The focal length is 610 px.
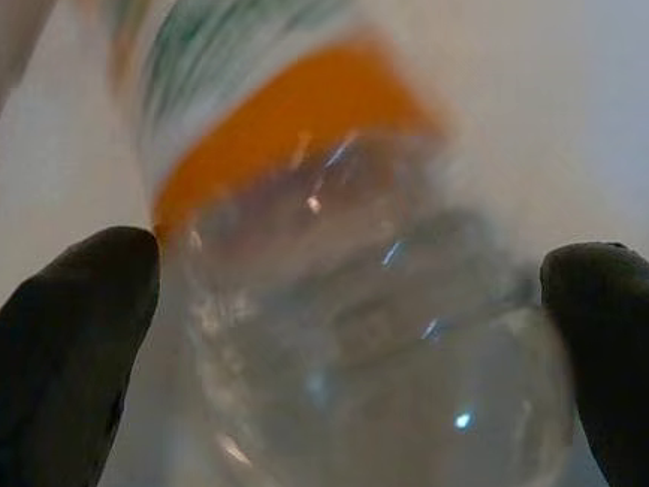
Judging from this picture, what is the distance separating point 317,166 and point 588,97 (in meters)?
0.057

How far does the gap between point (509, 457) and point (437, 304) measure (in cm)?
2.3

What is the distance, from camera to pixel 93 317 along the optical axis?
0.074 metres

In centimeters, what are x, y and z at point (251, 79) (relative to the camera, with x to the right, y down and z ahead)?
(-1.2, -2.7, 10.0)

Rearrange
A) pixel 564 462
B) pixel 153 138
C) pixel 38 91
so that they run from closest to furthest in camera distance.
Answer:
pixel 564 462, pixel 153 138, pixel 38 91

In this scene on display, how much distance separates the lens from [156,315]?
4.22 inches

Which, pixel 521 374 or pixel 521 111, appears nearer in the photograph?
pixel 521 374

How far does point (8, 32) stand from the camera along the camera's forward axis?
141 millimetres

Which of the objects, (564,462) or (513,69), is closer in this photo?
(564,462)

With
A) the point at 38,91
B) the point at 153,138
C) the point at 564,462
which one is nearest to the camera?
the point at 564,462

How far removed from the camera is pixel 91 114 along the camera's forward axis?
0.127 m

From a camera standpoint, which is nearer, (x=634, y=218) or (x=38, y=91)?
(x=634, y=218)

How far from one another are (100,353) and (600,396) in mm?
66

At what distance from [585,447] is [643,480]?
0.043ft

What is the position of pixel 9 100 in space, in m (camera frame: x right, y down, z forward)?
(-0.074, -0.033, 0.138)

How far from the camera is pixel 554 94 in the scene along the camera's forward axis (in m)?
0.117

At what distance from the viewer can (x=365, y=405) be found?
3.57 inches

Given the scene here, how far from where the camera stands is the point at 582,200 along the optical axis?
0.360 feet

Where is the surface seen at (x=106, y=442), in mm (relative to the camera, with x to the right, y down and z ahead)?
(-29, 27, 83)

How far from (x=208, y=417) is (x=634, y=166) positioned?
8.7 cm

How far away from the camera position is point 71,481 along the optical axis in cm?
7.0

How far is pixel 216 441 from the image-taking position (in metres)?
0.100
